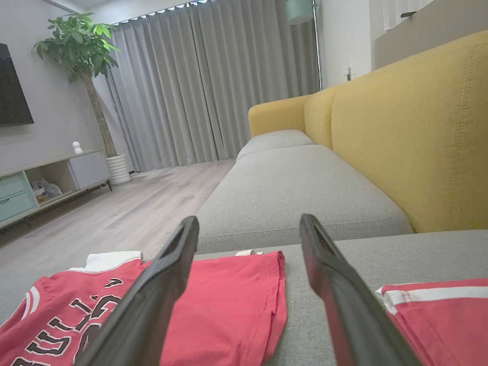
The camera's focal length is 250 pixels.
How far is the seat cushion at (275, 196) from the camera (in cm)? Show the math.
Real size ≈ 50.1 cm
Edge pixels: (204, 203), (376, 187)
Apparent size = √((376 − 204)² + (203 − 187)²) = 173 px
Distance from the camera = focal length × real size ÷ apparent size = 250 × 50.1 ÷ 173 = 72.4 cm
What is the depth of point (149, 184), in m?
2.934
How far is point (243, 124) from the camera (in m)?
3.584
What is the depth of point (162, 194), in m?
2.407
